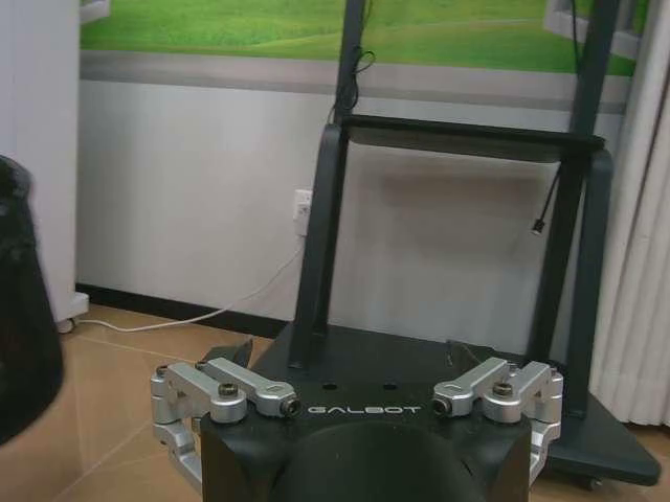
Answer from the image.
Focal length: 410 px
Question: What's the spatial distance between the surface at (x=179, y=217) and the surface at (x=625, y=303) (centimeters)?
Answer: 114.5

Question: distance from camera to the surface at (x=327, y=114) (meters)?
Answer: 1.081

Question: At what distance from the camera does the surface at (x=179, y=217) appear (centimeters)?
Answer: 121.0

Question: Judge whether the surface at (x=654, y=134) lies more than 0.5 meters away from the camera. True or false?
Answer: True.

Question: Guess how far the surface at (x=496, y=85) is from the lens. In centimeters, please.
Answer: 98.7

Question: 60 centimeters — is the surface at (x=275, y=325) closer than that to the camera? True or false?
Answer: False.

